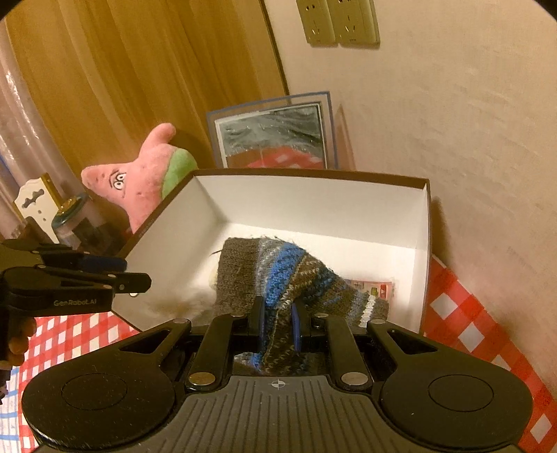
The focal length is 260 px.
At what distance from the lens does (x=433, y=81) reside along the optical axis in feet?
0.617

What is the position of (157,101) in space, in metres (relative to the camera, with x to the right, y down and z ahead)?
(-0.236, -0.273, 0.416)

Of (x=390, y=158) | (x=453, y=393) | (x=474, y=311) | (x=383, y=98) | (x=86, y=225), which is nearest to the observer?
(x=453, y=393)

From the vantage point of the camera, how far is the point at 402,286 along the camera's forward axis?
28.6 centimetres

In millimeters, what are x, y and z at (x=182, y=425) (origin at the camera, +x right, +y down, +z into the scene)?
(-19, 37, 40)

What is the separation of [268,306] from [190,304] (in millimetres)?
266

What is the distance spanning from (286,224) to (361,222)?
0.118 m

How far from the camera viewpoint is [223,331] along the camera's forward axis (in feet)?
0.264

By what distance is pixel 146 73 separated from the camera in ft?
1.216

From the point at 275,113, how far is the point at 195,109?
0.628 feet

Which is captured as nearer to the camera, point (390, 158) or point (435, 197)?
point (435, 197)

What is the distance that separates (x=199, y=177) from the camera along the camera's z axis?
0.390 m

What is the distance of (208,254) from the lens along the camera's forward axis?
1.374 ft

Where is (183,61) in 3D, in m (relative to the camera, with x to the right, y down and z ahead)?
(-0.181, -0.344, 0.387)

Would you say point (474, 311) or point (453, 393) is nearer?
point (453, 393)

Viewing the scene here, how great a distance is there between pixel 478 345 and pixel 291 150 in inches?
15.12

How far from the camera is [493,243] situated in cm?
20.6

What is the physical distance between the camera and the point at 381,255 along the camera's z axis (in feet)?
1.080

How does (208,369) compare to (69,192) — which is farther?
(69,192)

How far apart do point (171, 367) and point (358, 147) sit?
1.345ft

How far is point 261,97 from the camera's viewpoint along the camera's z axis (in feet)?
1.638

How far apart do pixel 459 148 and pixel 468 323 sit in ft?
0.636

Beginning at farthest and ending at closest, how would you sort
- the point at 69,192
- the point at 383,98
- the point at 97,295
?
the point at 69,192 > the point at 383,98 > the point at 97,295
